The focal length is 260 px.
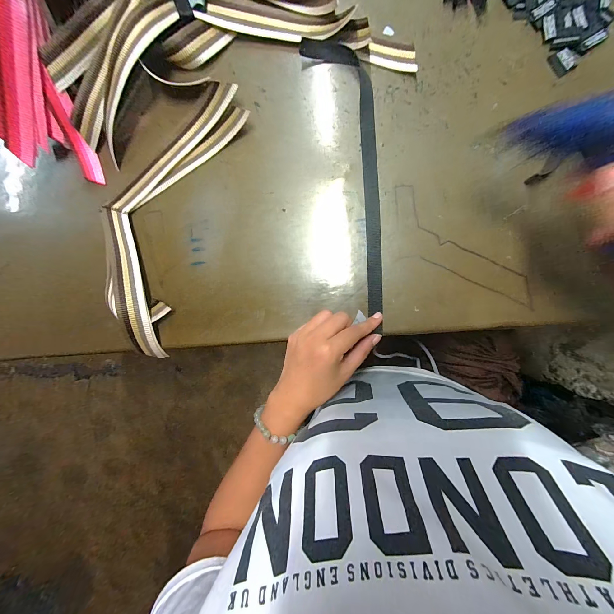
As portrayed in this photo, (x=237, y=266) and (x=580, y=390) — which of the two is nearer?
(x=237, y=266)

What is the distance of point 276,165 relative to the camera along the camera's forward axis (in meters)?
0.31

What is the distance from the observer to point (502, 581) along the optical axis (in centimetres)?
12.8

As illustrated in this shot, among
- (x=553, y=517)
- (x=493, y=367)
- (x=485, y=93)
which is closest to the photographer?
(x=553, y=517)

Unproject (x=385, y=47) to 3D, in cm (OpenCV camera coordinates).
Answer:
(8.6, -28.5, 28.6)

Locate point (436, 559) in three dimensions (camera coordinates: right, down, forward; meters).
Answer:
(0.069, 0.133, 0.138)

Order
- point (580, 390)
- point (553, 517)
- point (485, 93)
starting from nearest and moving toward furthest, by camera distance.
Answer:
point (553, 517) < point (485, 93) < point (580, 390)

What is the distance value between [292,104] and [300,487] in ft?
1.26

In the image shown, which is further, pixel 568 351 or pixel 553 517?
pixel 568 351

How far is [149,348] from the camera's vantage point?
329 millimetres

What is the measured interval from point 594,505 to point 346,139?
1.192 ft

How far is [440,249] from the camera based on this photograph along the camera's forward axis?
29.3 centimetres

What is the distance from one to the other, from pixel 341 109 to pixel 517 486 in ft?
1.23

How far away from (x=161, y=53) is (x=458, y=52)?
0.33 meters

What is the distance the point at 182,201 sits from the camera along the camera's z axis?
1.087 feet

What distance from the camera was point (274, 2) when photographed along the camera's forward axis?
11.40 inches

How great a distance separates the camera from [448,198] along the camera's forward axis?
0.29 meters

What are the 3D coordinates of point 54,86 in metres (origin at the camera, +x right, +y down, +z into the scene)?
(-0.285, -0.249, 0.295)

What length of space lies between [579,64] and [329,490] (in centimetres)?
46.9

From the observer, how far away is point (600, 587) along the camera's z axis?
0.403 feet

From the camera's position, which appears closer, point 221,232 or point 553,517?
point 553,517

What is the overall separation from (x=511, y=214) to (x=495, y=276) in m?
0.07

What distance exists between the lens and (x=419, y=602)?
0.13 meters
